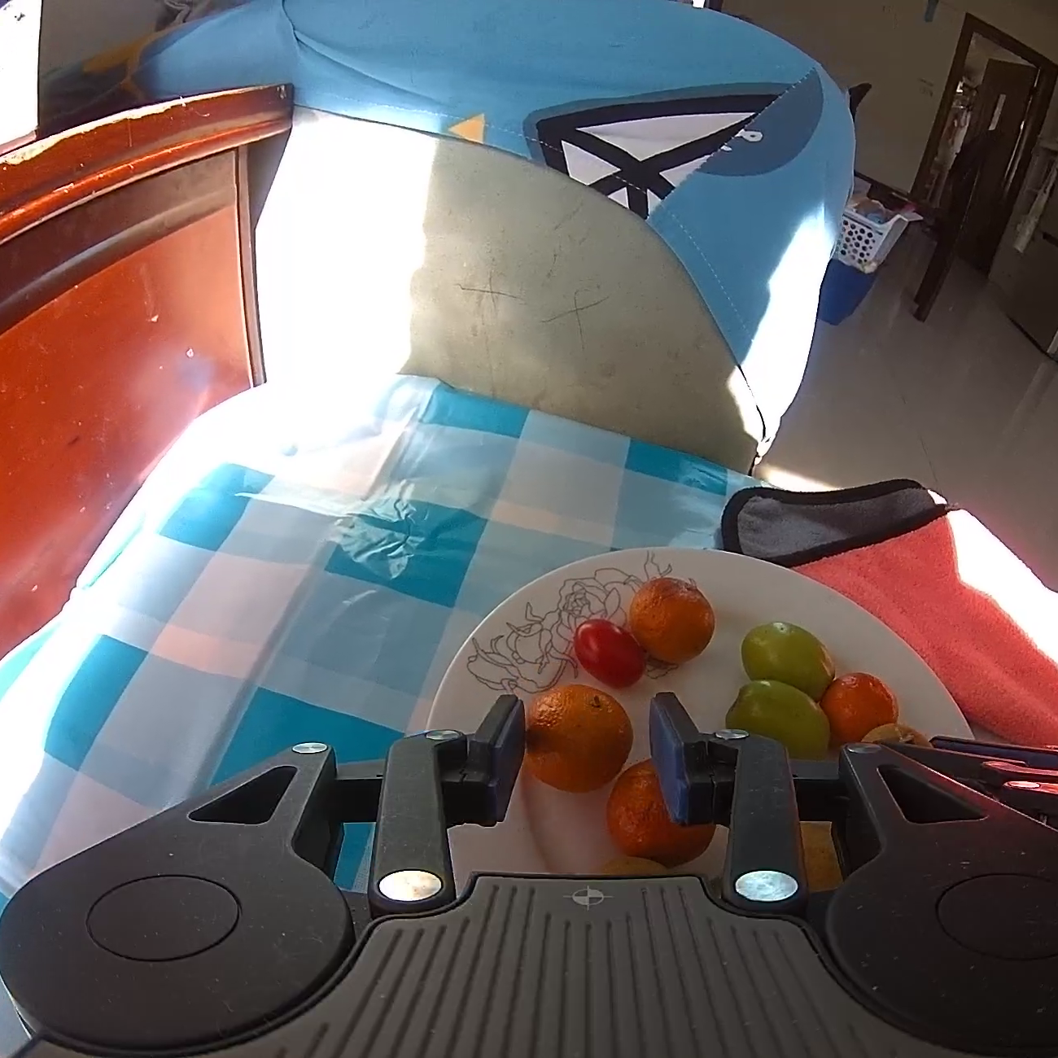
Q: need width of the red cherry tomato seen at (609,652)
Round it. Tell me briefly.
A: Approximately 2 cm.
Q: i need the depth for the red cherry tomato seen at (609,652)
Round it. Tell me briefly.
A: 20 cm, roughly.
Q: How far is the plate seen at (518,652) from where the picture was taken? Round it. Tell me briefly.
A: Roughly 21 cm from the viewpoint.
Q: Let me know the length of the red cherry tomato seen at (609,652). Round it. Tell me briefly.
A: About 3 cm, I think.
Q: If I'm looking through this camera, how far away is the blue-and-white checked cloth seen at (293,582)? Round it. Tell me briefly.
A: It's about 22 cm away.
